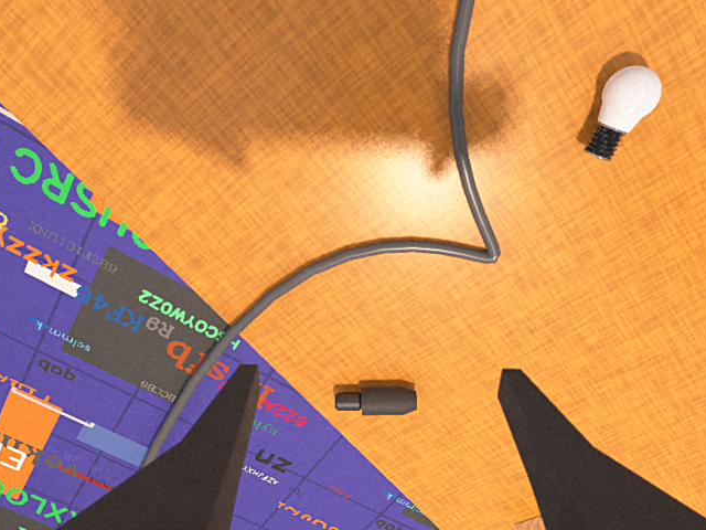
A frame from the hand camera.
camera proximity the bulb at column 623, row 108 vs the plug at column 378, row 401: the bulb
point column 206, row 60 vs point column 21, row 218 closest: point column 206, row 60
point column 684, row 97 z distance from camera: 20 centimeters
